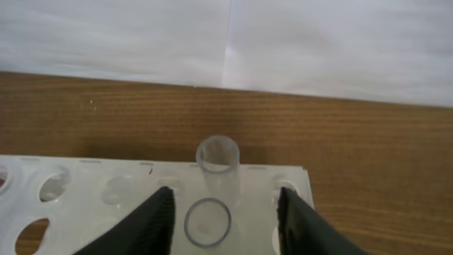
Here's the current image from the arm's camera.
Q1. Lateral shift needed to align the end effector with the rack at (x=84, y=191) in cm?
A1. left by 7.5 centimeters

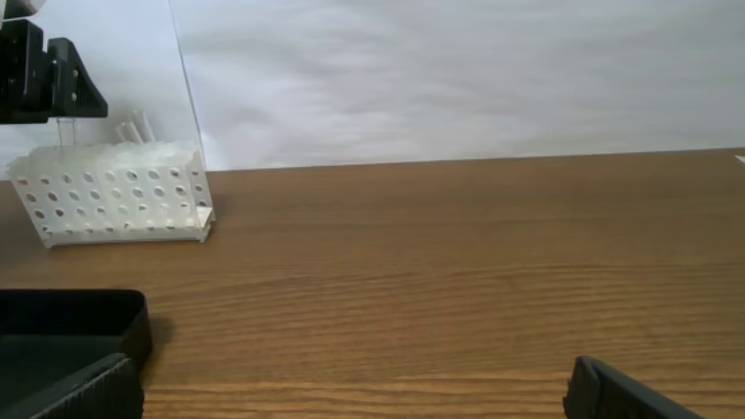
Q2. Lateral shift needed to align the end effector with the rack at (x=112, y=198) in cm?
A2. left by 25.2 centimeters

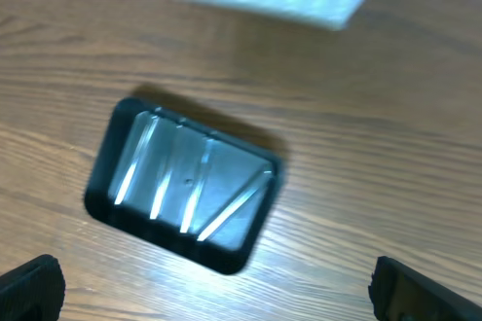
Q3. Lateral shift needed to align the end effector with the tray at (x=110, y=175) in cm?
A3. left by 11.9 centimeters

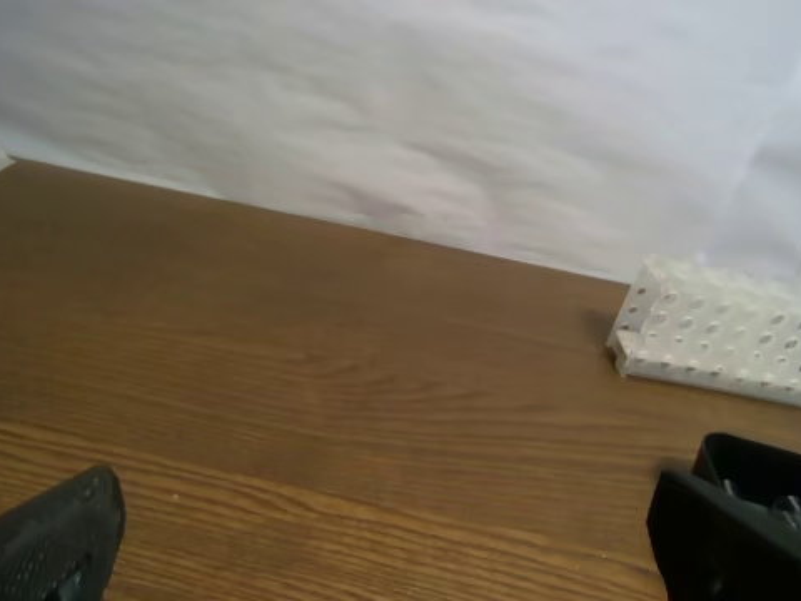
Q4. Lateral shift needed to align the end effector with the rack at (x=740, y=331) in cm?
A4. right by 27.1 centimeters

